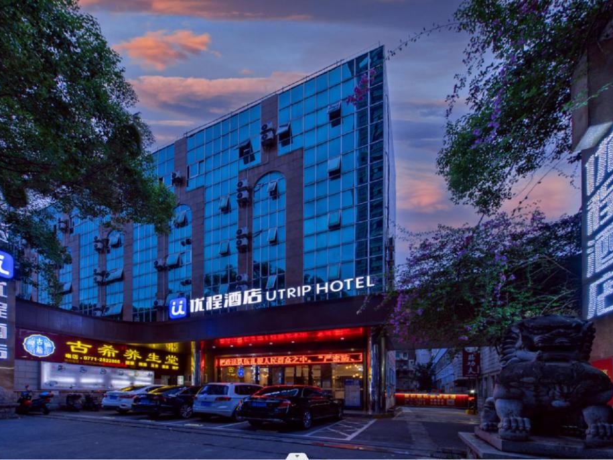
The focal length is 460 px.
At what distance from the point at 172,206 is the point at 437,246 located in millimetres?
9371

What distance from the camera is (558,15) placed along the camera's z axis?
8714 mm

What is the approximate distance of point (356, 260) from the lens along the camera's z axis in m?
28.3

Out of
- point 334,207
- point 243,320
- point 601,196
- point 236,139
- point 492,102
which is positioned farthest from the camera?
point 236,139

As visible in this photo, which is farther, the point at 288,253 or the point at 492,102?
the point at 288,253

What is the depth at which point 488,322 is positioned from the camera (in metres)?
10.8

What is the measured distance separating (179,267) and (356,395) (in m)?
19.1

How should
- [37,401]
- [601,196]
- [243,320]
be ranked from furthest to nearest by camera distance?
[243,320]
[37,401]
[601,196]

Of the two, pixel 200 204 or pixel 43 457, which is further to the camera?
pixel 200 204

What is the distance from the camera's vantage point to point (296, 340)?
84.4ft

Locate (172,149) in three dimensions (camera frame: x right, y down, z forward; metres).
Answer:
(-11.91, -7.11, 40.55)

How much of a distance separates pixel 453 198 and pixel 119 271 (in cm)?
3526

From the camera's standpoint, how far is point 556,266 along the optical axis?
1069 cm

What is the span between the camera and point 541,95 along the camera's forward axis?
9544 millimetres

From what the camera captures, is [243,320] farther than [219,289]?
No

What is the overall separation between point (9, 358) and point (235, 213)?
18.5 meters

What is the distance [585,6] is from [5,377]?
22173mm

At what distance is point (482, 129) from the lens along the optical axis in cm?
1068

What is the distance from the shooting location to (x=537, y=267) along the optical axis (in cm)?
1118

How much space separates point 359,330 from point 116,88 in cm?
1503

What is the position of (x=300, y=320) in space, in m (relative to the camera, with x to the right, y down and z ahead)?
(-0.30, 4.37, 22.12)

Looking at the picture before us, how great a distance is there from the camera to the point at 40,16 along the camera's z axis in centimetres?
894

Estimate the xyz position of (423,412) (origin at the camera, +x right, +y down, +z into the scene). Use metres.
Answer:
(6.60, 10.29, 26.03)
